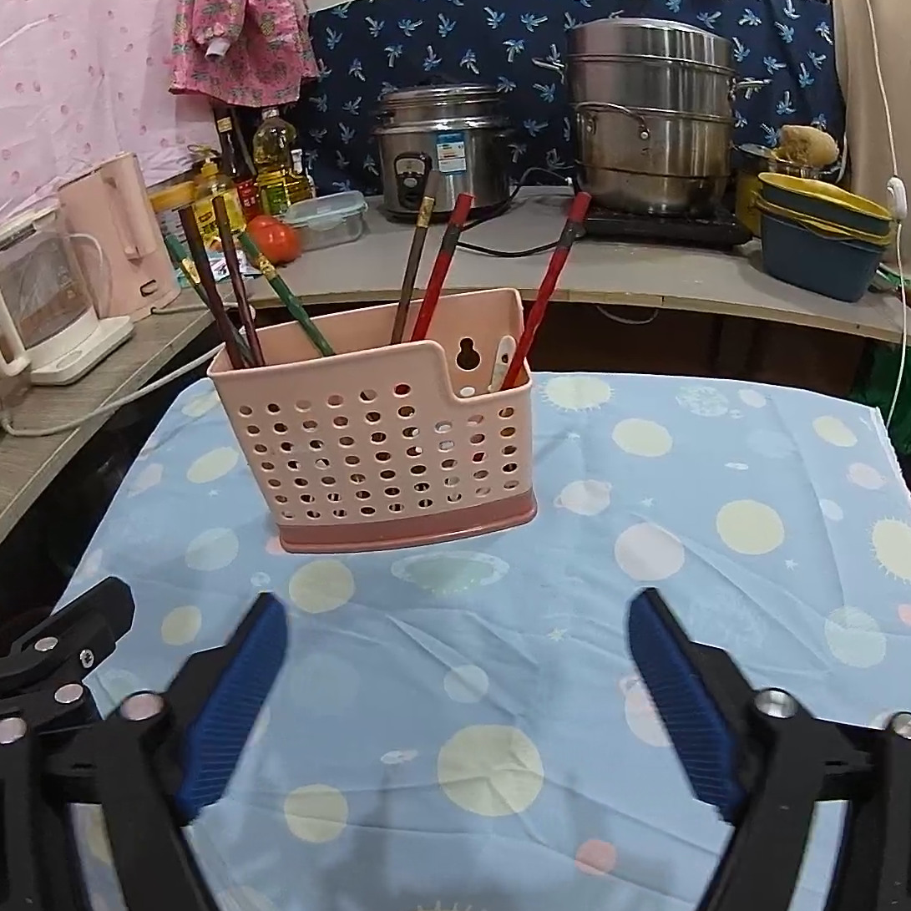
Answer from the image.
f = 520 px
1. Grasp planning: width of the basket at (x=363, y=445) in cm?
17.8 centimetres
